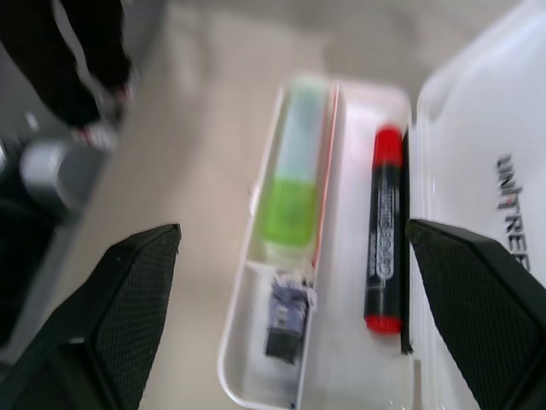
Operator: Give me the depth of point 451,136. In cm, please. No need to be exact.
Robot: Estimated at 18 cm.
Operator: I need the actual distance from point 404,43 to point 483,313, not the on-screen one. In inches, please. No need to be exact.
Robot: roughly 11 in
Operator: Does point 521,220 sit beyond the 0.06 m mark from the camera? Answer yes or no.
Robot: yes
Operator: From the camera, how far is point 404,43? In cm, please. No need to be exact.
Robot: It's 27 cm away.
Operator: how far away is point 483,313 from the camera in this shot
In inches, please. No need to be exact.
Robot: Maybe 3 in.
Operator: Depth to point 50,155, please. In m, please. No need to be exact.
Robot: About 0.37 m from the camera.
